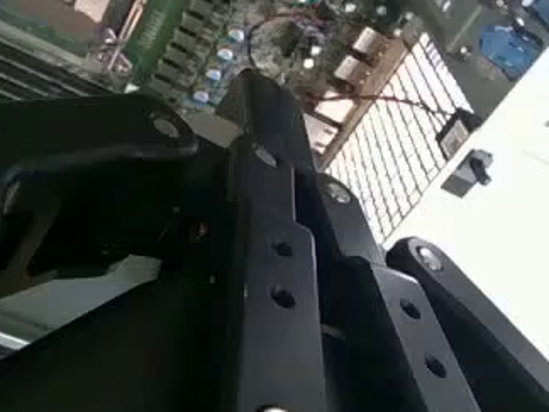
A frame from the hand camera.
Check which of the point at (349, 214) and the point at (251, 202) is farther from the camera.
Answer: the point at (349, 214)
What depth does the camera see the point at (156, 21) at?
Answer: 0.340 m
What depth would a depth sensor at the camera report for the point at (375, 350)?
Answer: 0.089 m
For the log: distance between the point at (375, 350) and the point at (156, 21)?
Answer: 0.286 m
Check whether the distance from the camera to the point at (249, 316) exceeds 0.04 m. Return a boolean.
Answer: true
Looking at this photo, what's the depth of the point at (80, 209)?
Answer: 0.097 m
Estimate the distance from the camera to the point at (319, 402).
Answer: 0.071 m
